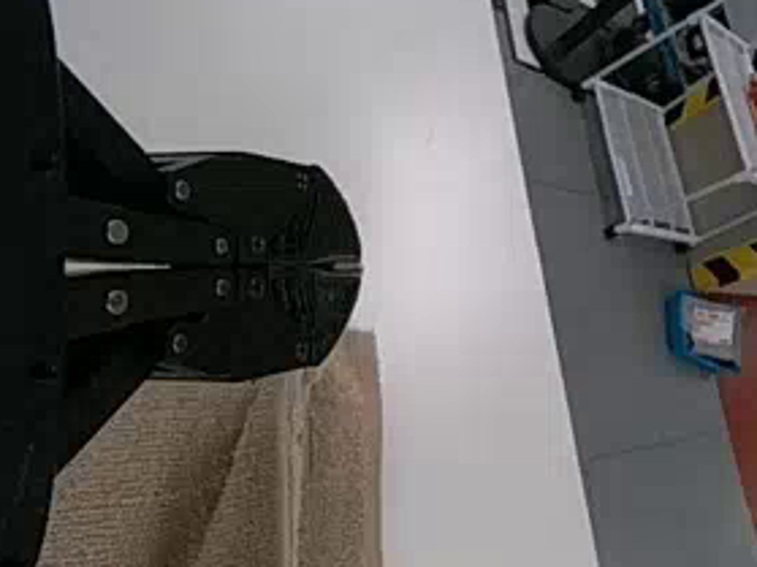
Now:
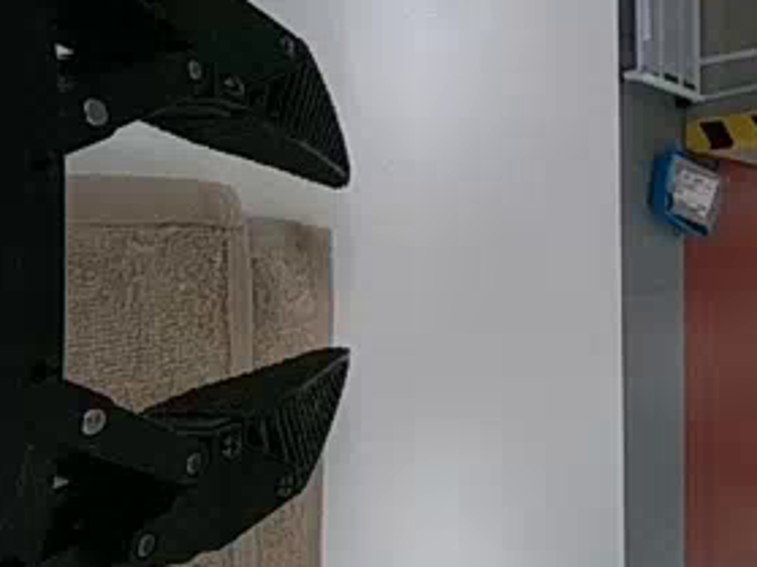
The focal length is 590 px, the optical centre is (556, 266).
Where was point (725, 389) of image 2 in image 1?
out of view
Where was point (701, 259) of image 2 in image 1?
[740, 398]
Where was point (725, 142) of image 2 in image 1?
[732, 276]
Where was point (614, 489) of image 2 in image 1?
[583, 545]
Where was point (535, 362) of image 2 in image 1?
[450, 381]
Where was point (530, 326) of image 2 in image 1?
[439, 343]
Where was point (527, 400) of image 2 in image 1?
[444, 421]
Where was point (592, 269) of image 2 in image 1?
[511, 294]
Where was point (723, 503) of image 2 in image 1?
out of view
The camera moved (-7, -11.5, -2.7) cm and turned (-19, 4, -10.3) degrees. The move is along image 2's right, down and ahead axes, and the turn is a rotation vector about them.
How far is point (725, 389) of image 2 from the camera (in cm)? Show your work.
Same point in image 1: out of view, so can't triangulate
Estimated depth ≈ 237.1 cm
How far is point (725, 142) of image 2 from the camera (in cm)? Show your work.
Same point in image 1: (732, 276)
Lens distortion: small
Without the rotation = (732, 276) rotated by (19, -4, 10.3) degrees = (707, 106)
Disparity in y = 106 - 142 = -36 px
Pixels from centre = 106 - 266 = -160 px
Depth = (focal length · move down - pixels from centre · move ahead) / disparity = (590 · (-11.5) - (-160) · (-2.7)) / (-36) = (-6785 - 432) / (-36) = -7217 / (-36) = 200.5 cm
